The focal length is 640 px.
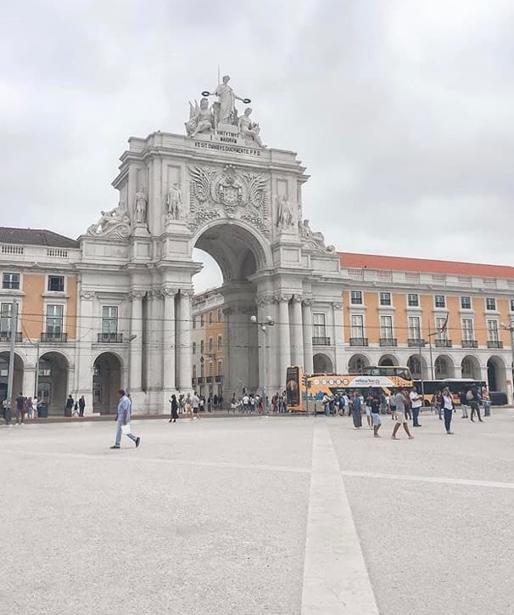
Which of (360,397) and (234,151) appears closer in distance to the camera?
(360,397)

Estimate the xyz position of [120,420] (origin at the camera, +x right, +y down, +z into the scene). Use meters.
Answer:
(-4.18, 3.45, 19.67)

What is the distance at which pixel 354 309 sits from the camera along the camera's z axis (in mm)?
62844

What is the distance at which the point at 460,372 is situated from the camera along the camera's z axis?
216 ft

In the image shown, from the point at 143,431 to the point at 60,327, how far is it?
24.3 m

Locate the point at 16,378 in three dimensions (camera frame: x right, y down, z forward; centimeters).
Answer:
(-1946, 572, 5202)

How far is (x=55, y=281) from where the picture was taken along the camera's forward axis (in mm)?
52117

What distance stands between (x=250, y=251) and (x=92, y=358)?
1916cm

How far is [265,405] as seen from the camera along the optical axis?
47638mm

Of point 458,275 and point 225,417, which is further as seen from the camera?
point 458,275

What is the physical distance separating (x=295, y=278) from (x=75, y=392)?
2104 centimetres

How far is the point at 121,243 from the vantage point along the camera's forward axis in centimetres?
5443

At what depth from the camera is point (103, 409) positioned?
5763 cm

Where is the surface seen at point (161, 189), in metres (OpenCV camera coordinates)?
(-8.11, -9.99, 54.30)

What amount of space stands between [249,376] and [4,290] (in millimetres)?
23731

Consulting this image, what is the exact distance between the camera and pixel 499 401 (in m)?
61.0

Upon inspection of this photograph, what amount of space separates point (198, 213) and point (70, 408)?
769 inches

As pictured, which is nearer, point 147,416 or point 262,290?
point 147,416

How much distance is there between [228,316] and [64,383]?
17912mm

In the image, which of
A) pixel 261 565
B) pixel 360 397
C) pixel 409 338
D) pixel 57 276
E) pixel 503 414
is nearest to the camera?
pixel 261 565

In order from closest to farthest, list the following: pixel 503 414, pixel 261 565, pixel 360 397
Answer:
pixel 261 565 < pixel 360 397 < pixel 503 414

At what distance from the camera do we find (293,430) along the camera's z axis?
96.8 ft

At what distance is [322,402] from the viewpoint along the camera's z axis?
49.1 metres
